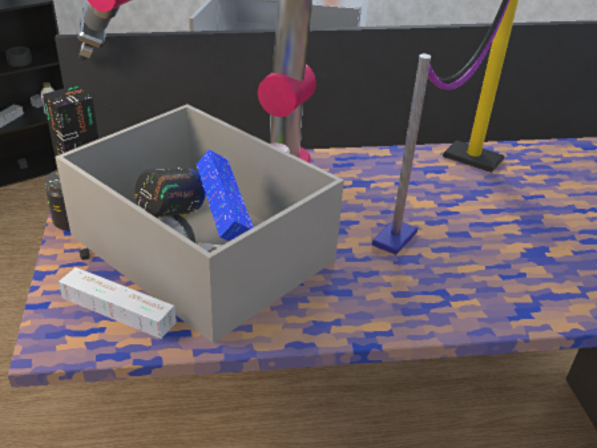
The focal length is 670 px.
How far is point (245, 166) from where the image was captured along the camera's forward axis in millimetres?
1275

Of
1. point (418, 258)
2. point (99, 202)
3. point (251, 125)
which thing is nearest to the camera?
point (99, 202)

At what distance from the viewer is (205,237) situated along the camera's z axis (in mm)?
1255

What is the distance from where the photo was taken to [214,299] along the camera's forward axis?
3.240 feet

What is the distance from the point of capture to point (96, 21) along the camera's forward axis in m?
1.443

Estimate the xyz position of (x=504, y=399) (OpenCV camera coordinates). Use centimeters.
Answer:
(64.8, 55.3, 212.3)

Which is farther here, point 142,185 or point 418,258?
point 418,258

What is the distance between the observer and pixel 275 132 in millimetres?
1395

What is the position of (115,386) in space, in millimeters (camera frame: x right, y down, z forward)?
(-584, 516, 2079)

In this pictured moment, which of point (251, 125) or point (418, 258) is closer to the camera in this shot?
point (418, 258)

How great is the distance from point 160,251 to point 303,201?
0.784 ft

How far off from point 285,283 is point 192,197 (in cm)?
21.7

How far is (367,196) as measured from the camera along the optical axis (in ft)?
4.598

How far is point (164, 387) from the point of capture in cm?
208.6

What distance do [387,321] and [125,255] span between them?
45.1cm

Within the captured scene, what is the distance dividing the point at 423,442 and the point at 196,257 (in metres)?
1.284

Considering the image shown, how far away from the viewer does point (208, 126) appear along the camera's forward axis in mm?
1304
